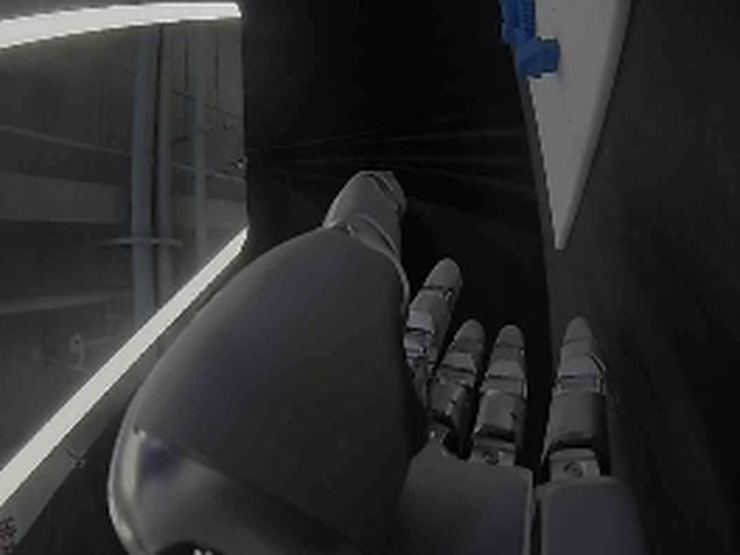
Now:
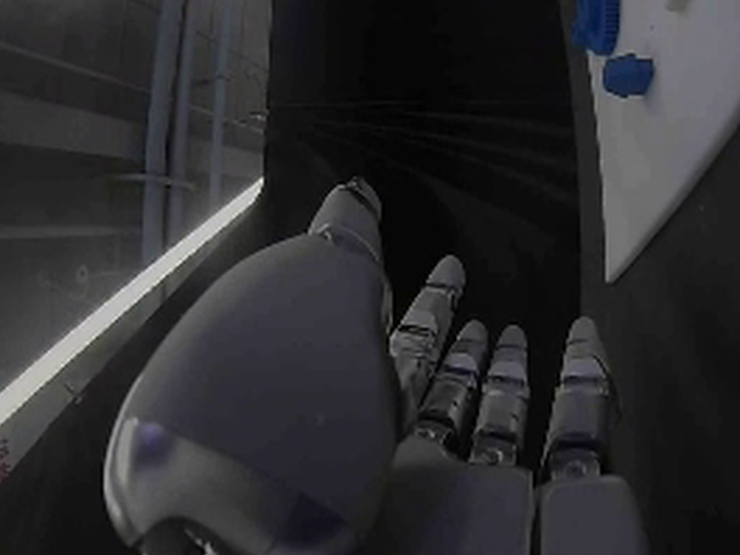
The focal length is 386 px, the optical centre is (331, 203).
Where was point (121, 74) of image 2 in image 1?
[102, 140]
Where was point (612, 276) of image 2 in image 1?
[561, 242]
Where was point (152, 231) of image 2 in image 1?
[143, 292]
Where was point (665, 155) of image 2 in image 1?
[575, 117]
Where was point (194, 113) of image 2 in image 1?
[176, 171]
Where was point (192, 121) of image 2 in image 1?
[174, 180]
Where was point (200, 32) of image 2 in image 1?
[175, 91]
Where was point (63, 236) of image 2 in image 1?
[55, 307]
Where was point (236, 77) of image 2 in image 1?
[214, 130]
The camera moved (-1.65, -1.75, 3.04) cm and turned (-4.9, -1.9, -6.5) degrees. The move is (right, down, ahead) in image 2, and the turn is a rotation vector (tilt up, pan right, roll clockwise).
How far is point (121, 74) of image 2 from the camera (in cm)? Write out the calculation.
Same point in image 1: (102, 140)
Lens distortion: too large to triangulate
Depth ~ 209.9 cm
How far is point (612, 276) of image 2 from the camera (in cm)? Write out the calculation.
Same point in image 1: (561, 242)
Lens distortion: too large to triangulate
Depth ~ 21.5 cm
